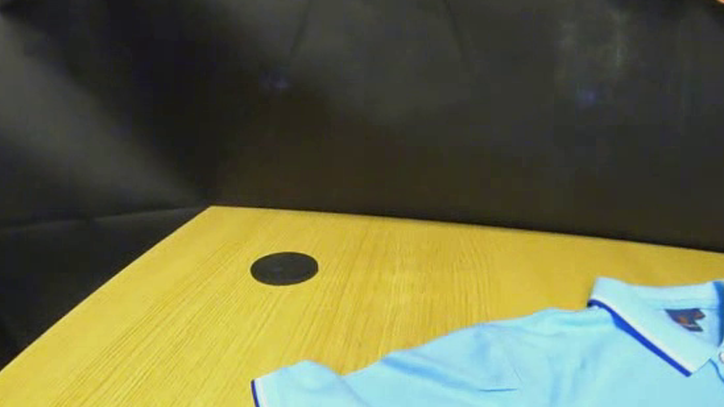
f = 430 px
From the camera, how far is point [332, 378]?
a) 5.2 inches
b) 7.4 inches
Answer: b
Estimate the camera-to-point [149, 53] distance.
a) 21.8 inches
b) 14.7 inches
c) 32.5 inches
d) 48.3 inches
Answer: b
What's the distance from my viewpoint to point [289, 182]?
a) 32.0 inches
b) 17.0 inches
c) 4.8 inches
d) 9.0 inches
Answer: b
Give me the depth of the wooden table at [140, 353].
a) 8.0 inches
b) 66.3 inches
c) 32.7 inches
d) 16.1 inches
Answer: a
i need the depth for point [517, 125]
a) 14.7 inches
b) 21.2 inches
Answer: a
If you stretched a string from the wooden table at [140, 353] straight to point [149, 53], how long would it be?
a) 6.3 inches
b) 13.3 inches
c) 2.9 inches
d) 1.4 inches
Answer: b
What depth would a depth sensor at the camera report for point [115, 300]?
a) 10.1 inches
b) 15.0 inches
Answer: a
